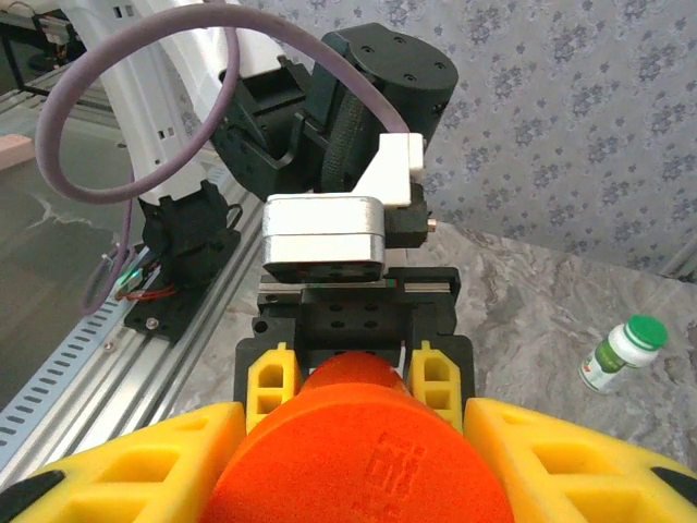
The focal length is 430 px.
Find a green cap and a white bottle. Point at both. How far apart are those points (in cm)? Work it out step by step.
Green cap: pixel (645, 329), depth: about 46.4 cm
White bottle: pixel (630, 348), depth: about 46.8 cm
Gap in the image plane: about 2.5 cm
Depth gap = 46.8 - 46.4 = 0.4 cm
Straight-line distance = sqrt(gap in the image plane^2 + depth gap^2) = sqrt(2.5^2 + 0.4^2) = 2.5 cm
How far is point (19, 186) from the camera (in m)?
0.643
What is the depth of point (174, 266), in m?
0.509
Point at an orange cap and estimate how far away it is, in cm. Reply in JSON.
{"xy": [346, 452], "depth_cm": 6.6}
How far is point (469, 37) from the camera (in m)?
0.585
